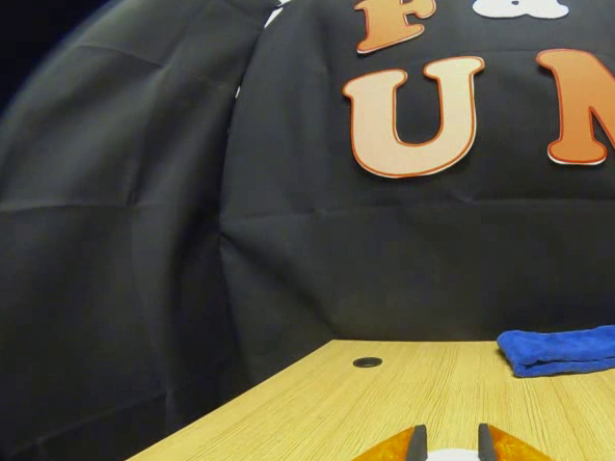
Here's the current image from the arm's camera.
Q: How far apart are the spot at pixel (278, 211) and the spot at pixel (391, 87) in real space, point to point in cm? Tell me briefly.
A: Best guess: 40.8 cm.
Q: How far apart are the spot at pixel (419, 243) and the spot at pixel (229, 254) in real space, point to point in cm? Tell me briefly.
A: Best guess: 44.7 cm.
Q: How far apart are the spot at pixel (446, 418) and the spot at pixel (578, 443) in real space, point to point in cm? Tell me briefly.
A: Best guess: 17.2 cm.
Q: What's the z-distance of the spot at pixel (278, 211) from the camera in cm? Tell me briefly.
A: The camera is 79.8 cm from the spot at pixel (278, 211).
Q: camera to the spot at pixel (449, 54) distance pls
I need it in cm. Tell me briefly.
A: It's about 62.7 cm away.
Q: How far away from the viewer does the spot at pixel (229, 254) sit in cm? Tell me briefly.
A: About 79.8 cm.
